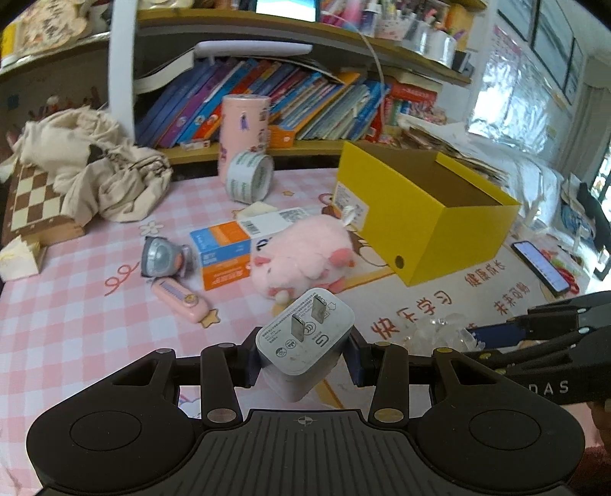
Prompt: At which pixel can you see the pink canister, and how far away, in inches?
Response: <244, 130>, 17 in

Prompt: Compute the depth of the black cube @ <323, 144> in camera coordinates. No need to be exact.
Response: Black cube not visible.

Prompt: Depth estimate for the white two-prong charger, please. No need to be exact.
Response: 4 in.

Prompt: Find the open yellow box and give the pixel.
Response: <424, 214>

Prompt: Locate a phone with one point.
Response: <540, 267>

